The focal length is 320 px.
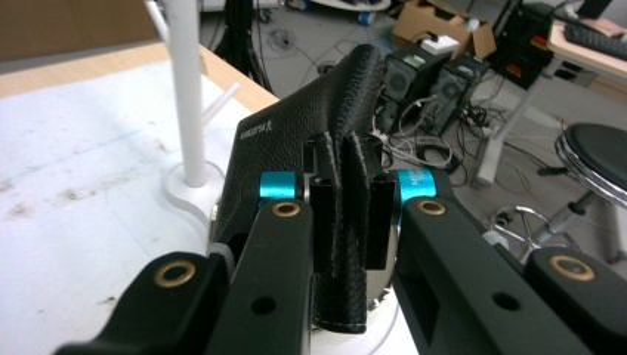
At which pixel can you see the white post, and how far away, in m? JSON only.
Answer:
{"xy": [182, 89], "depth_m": 0.245}

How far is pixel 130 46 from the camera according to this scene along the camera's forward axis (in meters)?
1.80

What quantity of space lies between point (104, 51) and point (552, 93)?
256.6 centimetres

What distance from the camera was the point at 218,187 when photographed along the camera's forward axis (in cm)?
32.0

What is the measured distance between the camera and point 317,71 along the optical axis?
1905 mm

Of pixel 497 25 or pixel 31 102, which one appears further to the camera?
pixel 497 25

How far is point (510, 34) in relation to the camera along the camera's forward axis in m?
2.22

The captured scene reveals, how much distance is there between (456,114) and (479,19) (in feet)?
3.41

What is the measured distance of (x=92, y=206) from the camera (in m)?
0.29

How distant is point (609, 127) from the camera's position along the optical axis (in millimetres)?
901

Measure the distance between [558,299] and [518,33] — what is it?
2.71m

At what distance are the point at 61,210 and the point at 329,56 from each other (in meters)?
1.98

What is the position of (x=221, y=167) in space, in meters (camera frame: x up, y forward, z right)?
(0.010, 0.346, -0.099)

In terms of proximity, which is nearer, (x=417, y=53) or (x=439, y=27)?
(x=417, y=53)

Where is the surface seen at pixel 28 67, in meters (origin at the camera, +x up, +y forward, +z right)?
(0.517, 1.503, -1.337)

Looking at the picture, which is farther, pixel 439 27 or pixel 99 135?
pixel 439 27

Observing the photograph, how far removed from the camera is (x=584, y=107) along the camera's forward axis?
6.053 feet

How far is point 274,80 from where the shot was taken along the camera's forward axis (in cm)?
175.3
